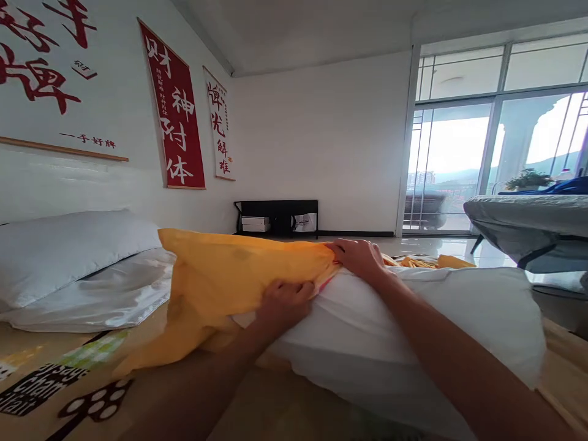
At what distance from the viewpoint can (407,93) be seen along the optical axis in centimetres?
227.4

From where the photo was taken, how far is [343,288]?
0.329 metres

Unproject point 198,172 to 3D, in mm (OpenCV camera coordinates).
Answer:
(-992, -663, 1894)

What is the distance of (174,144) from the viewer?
1.562 m

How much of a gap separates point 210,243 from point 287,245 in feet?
0.549

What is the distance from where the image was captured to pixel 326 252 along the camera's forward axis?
39.6cm

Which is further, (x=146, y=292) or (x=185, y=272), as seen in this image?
(x=146, y=292)

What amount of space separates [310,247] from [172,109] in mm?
1992

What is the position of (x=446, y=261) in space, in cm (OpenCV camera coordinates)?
(55.5, 19.6, 73.7)

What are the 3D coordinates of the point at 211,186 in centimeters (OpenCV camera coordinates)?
(-93.6, -50.0, 206.9)

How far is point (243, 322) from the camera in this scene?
344 mm

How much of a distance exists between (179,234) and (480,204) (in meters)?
1.821

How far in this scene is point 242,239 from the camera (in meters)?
0.418

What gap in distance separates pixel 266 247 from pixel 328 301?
171mm

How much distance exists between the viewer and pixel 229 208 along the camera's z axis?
8.048ft

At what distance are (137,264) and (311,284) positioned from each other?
814mm

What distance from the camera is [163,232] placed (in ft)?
1.315

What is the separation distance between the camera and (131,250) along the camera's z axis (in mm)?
836

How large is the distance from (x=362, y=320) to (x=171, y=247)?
0.406m
